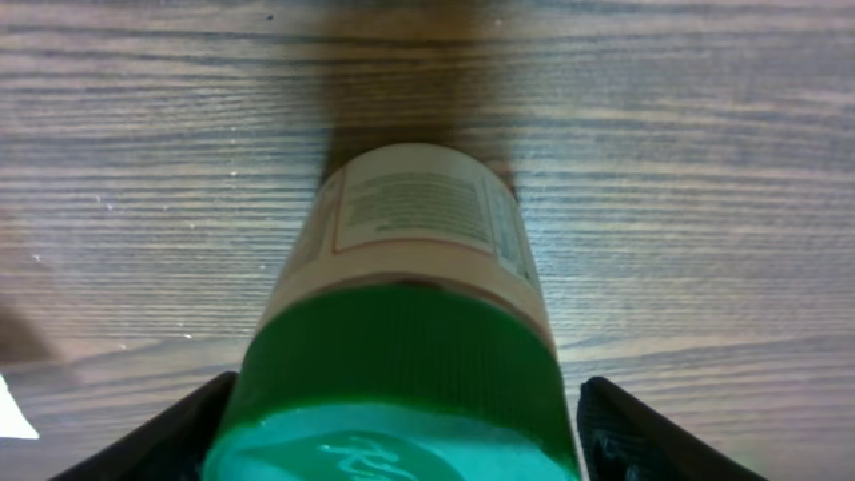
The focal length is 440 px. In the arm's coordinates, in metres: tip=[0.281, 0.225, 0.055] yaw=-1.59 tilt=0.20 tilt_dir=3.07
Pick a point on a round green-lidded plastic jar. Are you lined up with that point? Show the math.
Round green-lidded plastic jar: pixel (398, 388)
Where the gripper would land: (426, 235)
Gap right in the picture ≈ -0.003 m
Gap up in the picture ≈ 0.032 m (measured in the arm's xy plane; from this camera angle, the point appears below the landing spot)
Picture right, in the arm's axes = (cos(yaw), sin(yaw)) = (cos(-1.59), sin(-1.59)) = (-0.019, -1.000)
Picture up, in the arm's axes = (-sin(yaw), cos(yaw)) = (1.000, -0.019)
Move = gap right × picture right + gap up × picture up = -0.003 × (-0.019, -1.000) + 0.032 × (1.000, -0.019) = (0.032, 0.002) m
Goal = tip + move = (0.281, 0.225) + (0.032, 0.002) = (0.313, 0.227) m
Distance to move = √(0.032² + 0.002²) = 0.032 m
Lined up (within 0.02 m)? 0.032 ≥ 0.02, so no
